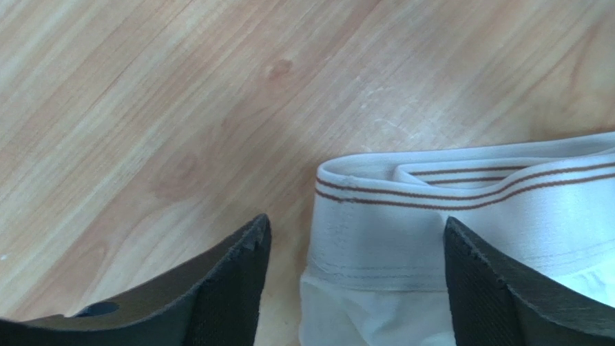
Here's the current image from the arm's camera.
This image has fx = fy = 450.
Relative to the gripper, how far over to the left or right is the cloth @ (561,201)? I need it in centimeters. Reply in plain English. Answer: Roughly 7.1 centimeters right.
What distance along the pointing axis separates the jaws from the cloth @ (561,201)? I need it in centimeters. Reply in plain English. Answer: About 1.0 centimeters, forward only.
